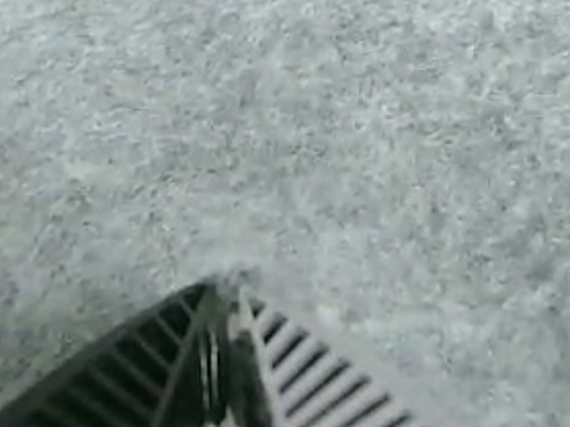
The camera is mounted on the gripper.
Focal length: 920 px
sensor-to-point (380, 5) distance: 240 mm
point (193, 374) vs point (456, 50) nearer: Point (193, 374)
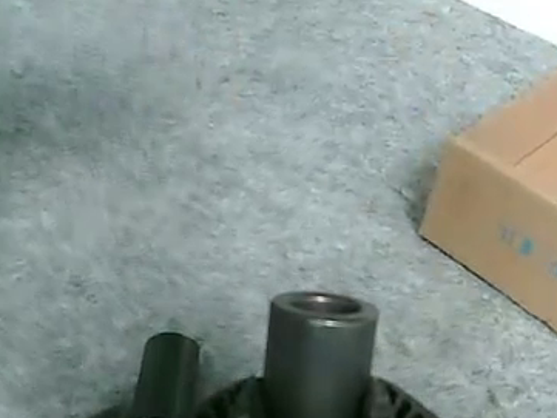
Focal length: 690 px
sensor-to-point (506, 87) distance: 399 mm
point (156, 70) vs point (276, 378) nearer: Point (276, 378)
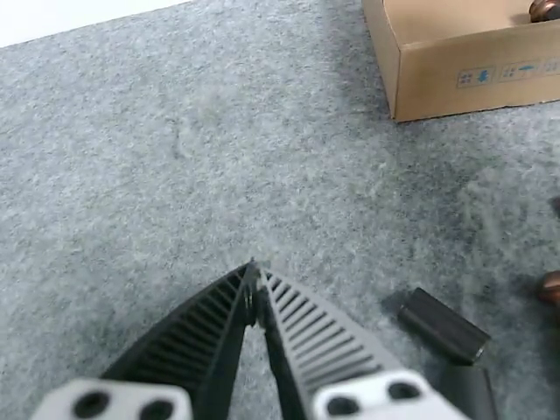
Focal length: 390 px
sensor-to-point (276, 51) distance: 319 mm
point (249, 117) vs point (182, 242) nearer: Point (182, 242)
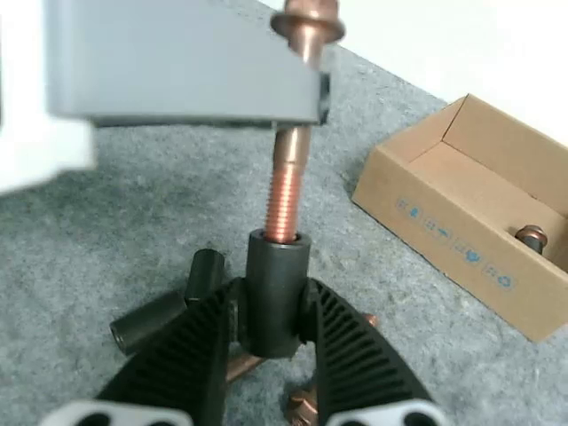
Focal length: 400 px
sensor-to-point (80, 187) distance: 256 mm
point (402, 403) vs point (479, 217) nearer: Point (402, 403)
